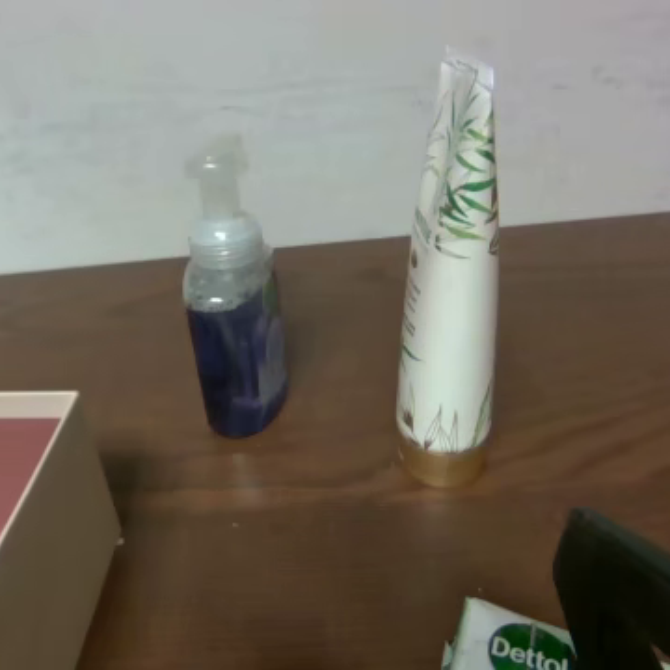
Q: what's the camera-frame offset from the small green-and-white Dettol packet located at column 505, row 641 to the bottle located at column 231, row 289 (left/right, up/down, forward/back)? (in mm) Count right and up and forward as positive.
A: -103, +134, +110
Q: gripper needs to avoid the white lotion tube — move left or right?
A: left
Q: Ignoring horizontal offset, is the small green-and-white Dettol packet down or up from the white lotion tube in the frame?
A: down
